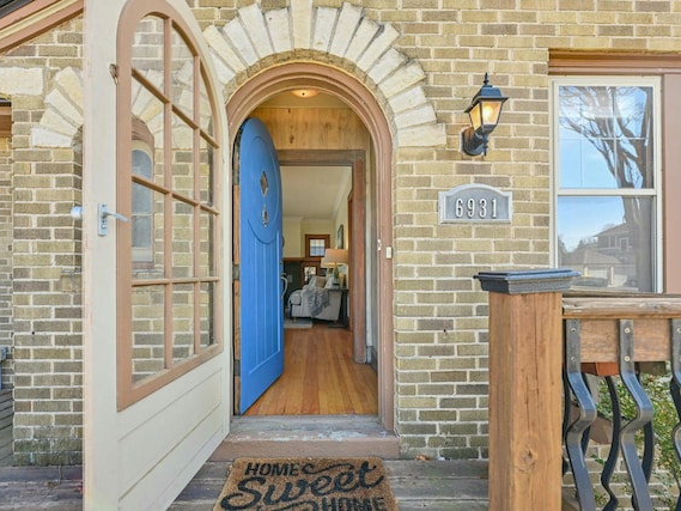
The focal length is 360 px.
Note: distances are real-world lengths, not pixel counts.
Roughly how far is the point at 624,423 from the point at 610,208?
1.40m

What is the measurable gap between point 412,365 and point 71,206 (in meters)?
2.15

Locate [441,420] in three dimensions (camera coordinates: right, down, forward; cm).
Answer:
(58, 96, 209)

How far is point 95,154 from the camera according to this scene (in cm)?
111

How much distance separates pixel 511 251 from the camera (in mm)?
2144

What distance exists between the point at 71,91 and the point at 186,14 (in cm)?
88

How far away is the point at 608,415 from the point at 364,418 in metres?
1.29

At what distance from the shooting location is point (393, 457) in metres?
2.06

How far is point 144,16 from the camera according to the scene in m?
1.34

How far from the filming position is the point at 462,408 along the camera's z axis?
6.90 ft

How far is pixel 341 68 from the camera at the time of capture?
215cm

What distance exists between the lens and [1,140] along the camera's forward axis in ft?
9.45

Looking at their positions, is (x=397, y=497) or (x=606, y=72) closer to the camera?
(x=397, y=497)

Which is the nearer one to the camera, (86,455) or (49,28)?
(86,455)

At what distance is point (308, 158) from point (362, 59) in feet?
4.75

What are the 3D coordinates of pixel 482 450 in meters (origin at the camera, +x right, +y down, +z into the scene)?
(0.82, 1.13, 2.09)

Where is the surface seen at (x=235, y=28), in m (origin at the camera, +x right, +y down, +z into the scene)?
(-0.61, -1.31, 2.03)

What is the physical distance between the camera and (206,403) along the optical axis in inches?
70.0

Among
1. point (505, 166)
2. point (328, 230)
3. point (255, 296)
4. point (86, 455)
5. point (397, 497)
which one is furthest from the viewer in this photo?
point (328, 230)

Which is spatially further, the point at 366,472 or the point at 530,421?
the point at 366,472

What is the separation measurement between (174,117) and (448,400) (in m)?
2.08

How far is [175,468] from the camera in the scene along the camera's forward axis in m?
1.50

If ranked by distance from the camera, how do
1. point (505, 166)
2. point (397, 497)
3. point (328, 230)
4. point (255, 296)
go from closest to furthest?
point (397, 497) → point (505, 166) → point (255, 296) → point (328, 230)
